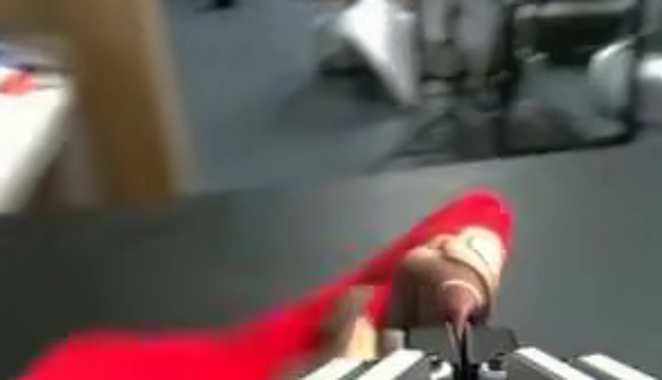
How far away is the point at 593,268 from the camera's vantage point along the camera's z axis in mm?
477

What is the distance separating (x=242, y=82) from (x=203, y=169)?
110.5cm

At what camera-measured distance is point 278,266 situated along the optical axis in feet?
1.70

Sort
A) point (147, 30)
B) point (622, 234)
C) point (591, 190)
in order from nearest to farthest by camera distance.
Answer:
point (622, 234) → point (591, 190) → point (147, 30)

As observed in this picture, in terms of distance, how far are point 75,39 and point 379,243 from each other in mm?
864

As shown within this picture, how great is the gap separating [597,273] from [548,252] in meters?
0.04

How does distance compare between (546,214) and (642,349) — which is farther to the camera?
(546,214)

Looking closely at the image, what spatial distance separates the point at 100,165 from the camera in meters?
1.22

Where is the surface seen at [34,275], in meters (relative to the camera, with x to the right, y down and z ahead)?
(-0.198, 0.057, 0.533)

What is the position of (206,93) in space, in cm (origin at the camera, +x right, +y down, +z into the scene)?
(-59.7, -47.5, 371.8)

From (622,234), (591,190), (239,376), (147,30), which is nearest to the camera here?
(239,376)

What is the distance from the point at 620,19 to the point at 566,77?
696mm

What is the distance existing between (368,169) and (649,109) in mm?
1138

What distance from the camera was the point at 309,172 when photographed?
8.969ft

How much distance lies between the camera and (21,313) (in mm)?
489

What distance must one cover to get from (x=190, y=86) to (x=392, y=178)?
3.36m

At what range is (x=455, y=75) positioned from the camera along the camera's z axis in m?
2.41

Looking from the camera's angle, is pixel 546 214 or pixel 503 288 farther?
pixel 546 214

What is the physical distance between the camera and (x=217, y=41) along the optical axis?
471.3cm

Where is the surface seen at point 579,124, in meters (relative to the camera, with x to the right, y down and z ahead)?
(1.026, -0.267, 2.939)

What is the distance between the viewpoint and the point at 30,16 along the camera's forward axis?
1341mm

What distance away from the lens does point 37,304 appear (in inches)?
19.64

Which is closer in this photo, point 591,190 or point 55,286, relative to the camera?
point 55,286
